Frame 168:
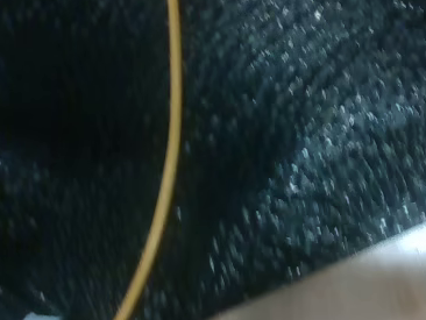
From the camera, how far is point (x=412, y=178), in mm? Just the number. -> 357
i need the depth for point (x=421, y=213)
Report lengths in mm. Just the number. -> 354
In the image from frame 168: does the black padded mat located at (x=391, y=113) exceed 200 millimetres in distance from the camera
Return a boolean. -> true
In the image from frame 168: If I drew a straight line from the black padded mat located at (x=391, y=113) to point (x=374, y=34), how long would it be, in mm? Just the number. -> 43
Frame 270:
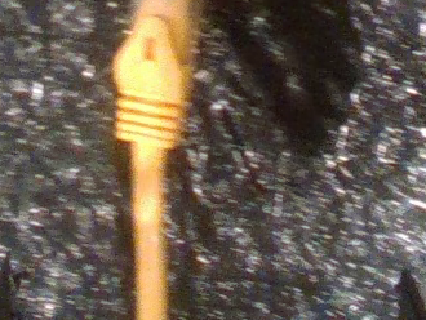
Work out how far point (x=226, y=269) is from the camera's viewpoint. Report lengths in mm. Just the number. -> 175
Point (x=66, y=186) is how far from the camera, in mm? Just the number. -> 162
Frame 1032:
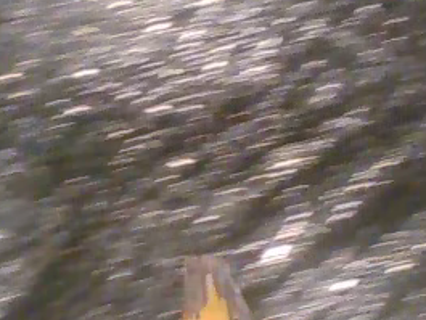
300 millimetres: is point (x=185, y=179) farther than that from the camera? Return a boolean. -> false
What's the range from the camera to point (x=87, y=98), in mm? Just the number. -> 231
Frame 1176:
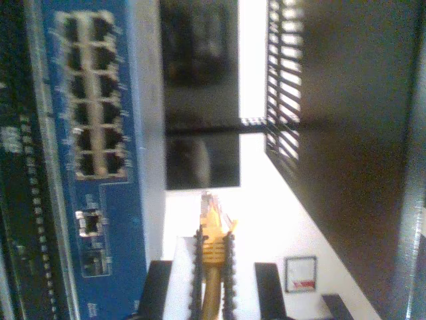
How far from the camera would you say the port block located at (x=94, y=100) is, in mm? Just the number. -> 212
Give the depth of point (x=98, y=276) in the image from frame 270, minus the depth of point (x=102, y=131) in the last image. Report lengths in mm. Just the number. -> -42
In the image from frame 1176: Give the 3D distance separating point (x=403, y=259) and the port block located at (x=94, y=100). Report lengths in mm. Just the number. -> 208
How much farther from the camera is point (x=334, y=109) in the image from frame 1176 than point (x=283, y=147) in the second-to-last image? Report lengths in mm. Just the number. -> 123
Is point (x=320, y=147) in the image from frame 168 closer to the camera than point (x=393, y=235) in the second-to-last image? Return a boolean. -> false
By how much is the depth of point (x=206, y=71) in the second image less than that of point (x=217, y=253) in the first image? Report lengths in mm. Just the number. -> 227
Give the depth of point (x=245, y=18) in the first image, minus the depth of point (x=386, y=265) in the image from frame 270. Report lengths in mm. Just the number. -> 210
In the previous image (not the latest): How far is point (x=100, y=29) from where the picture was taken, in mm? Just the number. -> 233
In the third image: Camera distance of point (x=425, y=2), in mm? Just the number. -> 233
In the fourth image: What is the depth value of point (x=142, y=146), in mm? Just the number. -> 225
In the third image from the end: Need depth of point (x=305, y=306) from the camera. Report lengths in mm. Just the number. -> 182
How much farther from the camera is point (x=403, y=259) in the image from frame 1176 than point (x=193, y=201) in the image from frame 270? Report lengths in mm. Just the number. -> 90
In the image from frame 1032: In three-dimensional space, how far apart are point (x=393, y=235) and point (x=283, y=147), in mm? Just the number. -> 33
